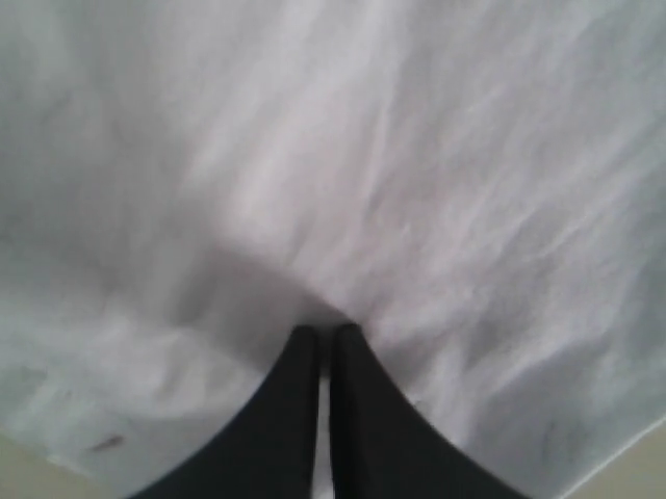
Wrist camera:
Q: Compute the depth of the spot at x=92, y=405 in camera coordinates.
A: It's 12.9cm away.
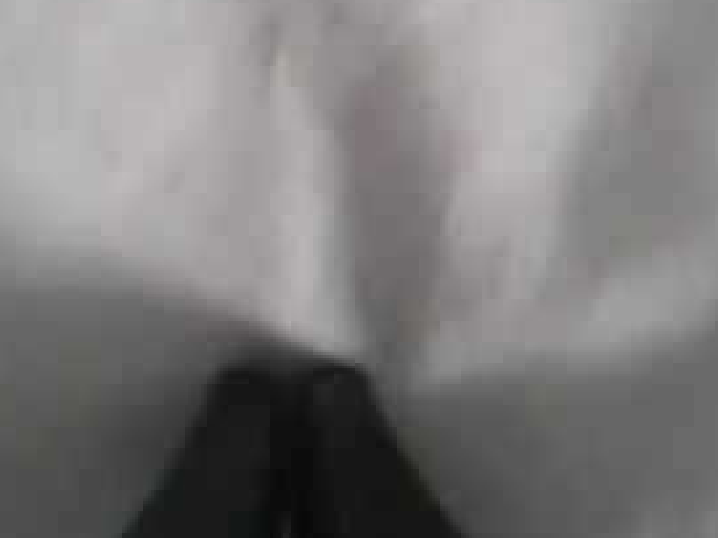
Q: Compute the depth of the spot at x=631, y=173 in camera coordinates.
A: It's 12.0cm away.
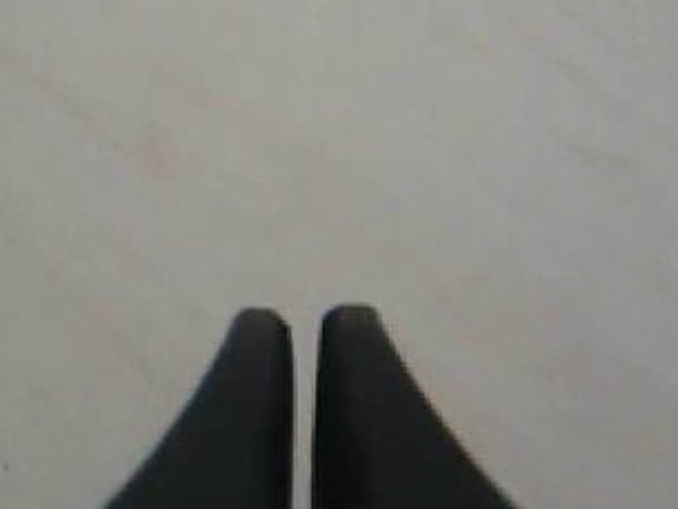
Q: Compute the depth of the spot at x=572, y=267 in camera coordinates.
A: It's 18.6cm away.
